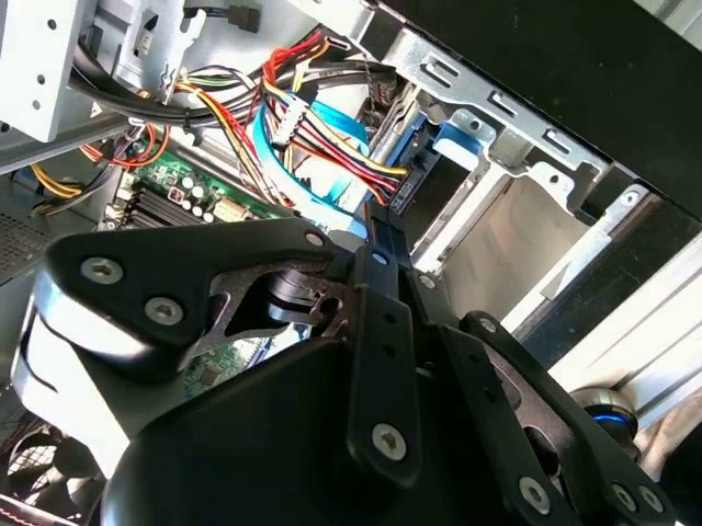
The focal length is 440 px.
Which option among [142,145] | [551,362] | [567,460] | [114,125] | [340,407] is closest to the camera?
[340,407]

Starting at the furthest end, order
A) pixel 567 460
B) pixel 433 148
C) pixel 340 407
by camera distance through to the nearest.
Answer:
pixel 433 148
pixel 567 460
pixel 340 407

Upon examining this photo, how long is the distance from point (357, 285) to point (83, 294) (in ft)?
0.189

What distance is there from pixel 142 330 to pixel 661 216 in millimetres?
158

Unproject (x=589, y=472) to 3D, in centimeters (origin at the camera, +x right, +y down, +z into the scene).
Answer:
(4.8, 4.2, 8.6)

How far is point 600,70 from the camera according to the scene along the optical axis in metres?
0.125

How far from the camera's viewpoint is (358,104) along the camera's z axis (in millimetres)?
288

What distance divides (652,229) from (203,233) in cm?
14.4

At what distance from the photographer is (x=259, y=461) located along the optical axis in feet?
0.200

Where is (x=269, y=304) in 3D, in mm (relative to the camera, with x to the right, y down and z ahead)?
(-20, 11, 109)

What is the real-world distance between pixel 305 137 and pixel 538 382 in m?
0.110

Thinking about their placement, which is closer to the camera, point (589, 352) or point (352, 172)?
point (352, 172)

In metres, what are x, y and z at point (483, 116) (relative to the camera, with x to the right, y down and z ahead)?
(0.046, -0.050, 0.149)

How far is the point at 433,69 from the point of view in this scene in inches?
5.29

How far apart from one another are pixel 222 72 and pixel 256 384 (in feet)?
0.847

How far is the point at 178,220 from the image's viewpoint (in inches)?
13.00

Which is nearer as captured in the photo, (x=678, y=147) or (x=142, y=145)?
(x=678, y=147)

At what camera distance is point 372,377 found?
0.246 feet

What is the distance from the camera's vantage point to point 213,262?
0.288 feet

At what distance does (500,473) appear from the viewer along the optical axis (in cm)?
6.7

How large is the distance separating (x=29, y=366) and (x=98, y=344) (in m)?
0.021

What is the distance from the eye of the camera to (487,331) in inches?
4.70

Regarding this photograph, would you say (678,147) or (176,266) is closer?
(176,266)
